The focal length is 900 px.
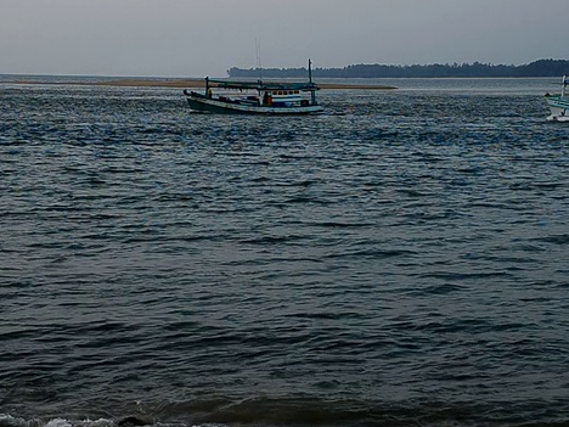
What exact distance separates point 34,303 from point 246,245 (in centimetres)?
594

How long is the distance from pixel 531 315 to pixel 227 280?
5083 mm

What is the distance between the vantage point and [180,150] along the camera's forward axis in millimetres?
44330

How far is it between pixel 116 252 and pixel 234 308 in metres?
4.74

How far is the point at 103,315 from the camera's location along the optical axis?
1322cm

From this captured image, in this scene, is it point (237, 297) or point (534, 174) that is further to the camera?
point (534, 174)

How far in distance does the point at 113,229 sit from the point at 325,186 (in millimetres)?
10723

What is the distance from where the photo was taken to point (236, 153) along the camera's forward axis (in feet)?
140

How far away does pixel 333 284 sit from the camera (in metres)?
15.5

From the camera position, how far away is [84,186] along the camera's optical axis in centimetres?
2827

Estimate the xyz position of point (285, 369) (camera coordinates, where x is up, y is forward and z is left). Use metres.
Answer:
(-1.94, 11.24, -0.01)

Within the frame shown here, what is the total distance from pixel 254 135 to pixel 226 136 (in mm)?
2441

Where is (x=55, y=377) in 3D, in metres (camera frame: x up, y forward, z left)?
(-1.97, 10.68, 2.75)

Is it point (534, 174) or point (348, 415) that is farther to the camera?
point (534, 174)

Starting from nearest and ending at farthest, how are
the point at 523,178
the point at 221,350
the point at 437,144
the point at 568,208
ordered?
the point at 221,350 → the point at 568,208 → the point at 523,178 → the point at 437,144

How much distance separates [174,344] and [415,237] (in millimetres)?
9187

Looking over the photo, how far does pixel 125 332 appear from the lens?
1249 cm

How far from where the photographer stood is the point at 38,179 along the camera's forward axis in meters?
29.8

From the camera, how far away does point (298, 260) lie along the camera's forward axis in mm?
17353

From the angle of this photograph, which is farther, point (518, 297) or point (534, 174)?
point (534, 174)

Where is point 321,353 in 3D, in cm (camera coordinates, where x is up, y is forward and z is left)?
(-184, 1187, -49)

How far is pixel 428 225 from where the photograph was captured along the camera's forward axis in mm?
21699

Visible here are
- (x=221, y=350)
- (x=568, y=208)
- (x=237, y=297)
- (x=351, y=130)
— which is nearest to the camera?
(x=221, y=350)
